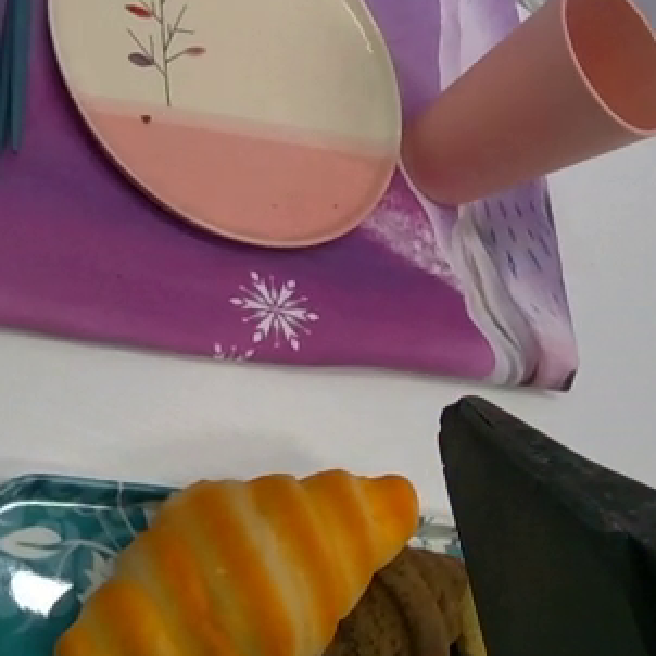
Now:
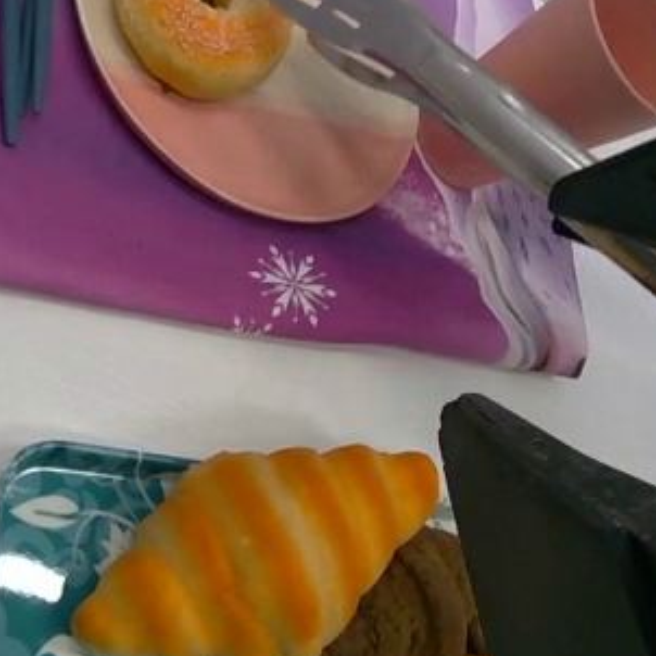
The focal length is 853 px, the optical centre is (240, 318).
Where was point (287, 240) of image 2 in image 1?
[268, 265]
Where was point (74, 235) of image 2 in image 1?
[54, 270]
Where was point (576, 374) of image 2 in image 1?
[566, 387]
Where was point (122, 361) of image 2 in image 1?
[104, 392]
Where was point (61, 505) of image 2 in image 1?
[44, 536]
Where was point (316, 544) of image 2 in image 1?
[290, 571]
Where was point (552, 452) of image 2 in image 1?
on the gripper
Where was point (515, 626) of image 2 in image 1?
on the gripper
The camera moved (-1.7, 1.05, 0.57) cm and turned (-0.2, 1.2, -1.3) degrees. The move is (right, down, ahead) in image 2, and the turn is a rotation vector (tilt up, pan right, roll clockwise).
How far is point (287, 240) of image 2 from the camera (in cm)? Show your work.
Same point in image 1: (268, 265)
Lens distortion: small
With the camera's turn undone = (268, 265) rotated by (0.2, -1.2, 1.3) degrees = (251, 262)
Shift in x = 251 - 287 = -36 px
Pixels from centre = 251 - 240 = 11 px
Depth = (focal length * move right - pixels from centre * move ahead) / shift = (853 * (-1.7) - 11 * 0.57) / (-36) = (-1450.1 - 6.27) / (-36) = -1456.37 / (-36) = 40.5 cm
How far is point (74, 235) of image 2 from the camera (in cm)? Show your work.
Same point in image 1: (54, 270)
Lens distortion: small
With the camera's turn undone = (54, 270) rotated by (0.2, -1.2, 1.3) degrees = (36, 262)
Shift in x = 36 - 74 = -38 px
Pixels from centre = 36 - 240 = -204 px
Depth = (focal length * move right - pixels from centre * move ahead) / shift = (853 * (-1.7) - (-204) * 0.57) / (-38) = (-1450.1 - (-116.28)) / (-38) = -1333.82 / (-38) = 35.1 cm
